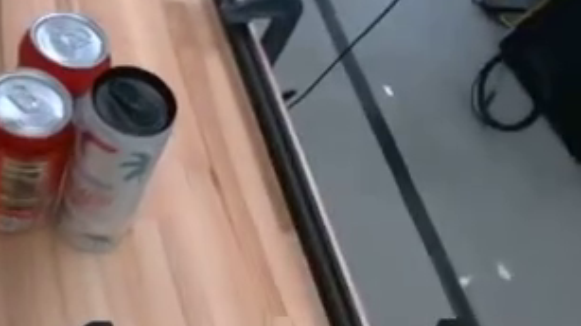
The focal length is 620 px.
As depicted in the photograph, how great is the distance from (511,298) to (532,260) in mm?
205

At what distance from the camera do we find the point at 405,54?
2.405 m

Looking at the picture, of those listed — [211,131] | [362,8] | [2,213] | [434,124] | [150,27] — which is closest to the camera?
[2,213]

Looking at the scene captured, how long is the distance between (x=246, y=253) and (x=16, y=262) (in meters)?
0.195

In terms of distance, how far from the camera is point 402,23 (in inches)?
98.91

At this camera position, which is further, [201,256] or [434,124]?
[434,124]

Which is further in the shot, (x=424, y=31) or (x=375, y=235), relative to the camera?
(x=424, y=31)

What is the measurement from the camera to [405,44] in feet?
8.002

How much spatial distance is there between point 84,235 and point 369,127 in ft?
5.495

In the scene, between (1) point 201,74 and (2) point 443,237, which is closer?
(1) point 201,74

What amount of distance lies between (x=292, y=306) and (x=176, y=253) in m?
0.111

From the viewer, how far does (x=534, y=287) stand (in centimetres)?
197.4

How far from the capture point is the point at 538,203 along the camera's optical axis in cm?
223.6

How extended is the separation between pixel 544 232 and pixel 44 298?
201.3cm

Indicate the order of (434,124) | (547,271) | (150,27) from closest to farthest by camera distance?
(150,27) → (547,271) → (434,124)

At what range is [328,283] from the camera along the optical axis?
0.544 meters

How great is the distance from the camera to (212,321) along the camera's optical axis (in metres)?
0.485

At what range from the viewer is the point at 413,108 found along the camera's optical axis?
87.80 inches

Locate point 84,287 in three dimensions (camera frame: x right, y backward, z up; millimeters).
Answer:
(-159, -452, -95)

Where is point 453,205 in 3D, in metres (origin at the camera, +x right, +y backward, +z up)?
(0.514, -2.028, -0.142)

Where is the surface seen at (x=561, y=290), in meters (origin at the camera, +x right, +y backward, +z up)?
(0.859, -2.023, -0.413)

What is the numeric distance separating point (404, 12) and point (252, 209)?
2.143 metres

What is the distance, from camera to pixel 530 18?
2.479 metres
